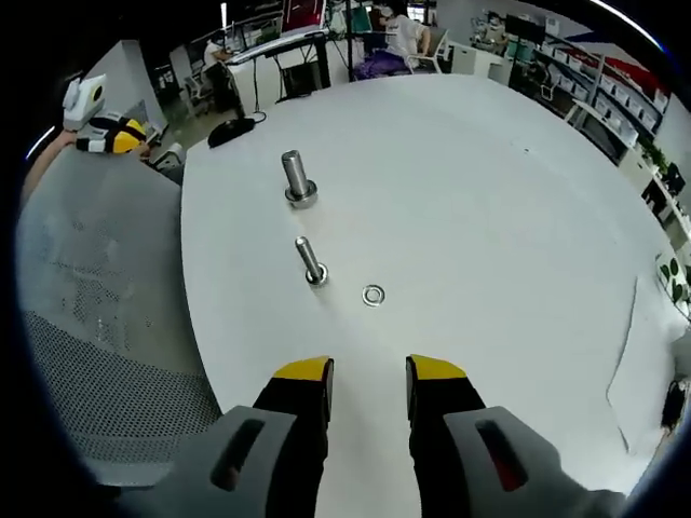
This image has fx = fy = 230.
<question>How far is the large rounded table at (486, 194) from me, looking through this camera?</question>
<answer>It's about 10.1 in away.</answer>
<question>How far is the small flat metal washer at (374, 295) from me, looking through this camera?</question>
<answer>It's about 7.7 in away.</answer>
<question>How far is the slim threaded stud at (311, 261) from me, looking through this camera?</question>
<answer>It's about 6.8 in away.</answer>
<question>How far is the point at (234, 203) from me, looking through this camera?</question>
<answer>It's about 10.6 in away.</answer>
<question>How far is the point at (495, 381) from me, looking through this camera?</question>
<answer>It's about 5.9 in away.</answer>
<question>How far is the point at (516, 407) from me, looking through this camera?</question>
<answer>It's about 5.2 in away.</answer>
